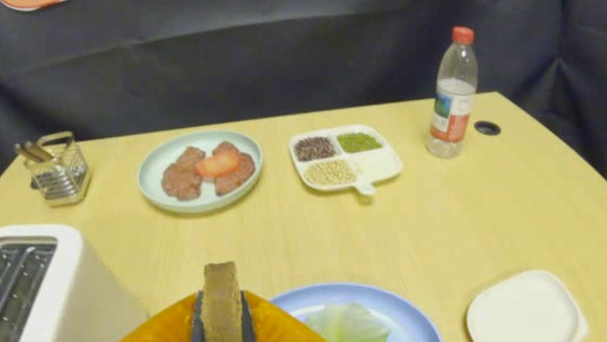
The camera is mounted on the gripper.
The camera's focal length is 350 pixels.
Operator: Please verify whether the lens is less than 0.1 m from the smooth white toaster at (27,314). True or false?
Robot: False
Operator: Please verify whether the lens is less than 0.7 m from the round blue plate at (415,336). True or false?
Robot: True
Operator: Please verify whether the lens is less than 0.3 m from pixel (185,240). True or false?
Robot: False
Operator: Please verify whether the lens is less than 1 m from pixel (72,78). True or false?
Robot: True
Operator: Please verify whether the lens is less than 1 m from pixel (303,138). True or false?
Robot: True
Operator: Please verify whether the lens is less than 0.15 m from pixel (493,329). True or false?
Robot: False
